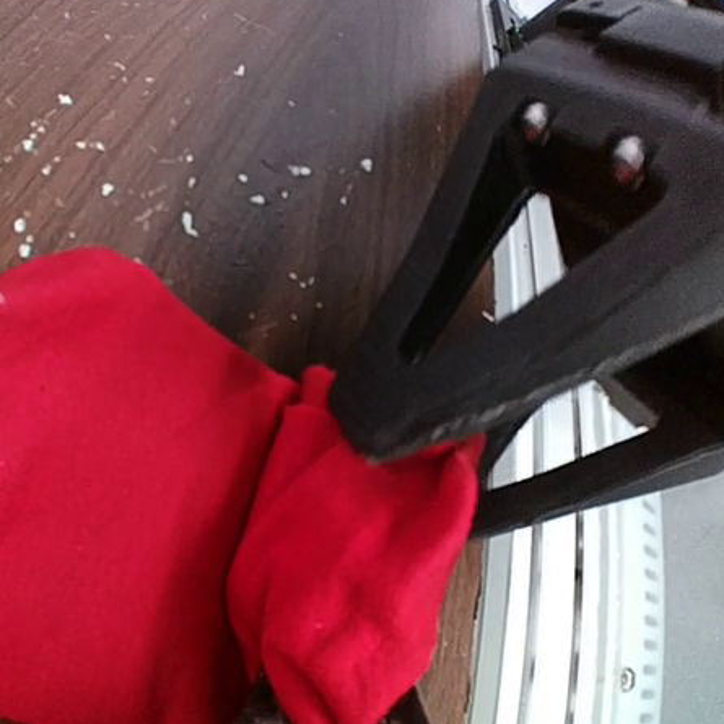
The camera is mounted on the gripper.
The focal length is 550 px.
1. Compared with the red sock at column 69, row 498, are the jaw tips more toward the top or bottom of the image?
bottom
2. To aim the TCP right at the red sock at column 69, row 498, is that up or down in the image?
up
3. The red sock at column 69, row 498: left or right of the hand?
left
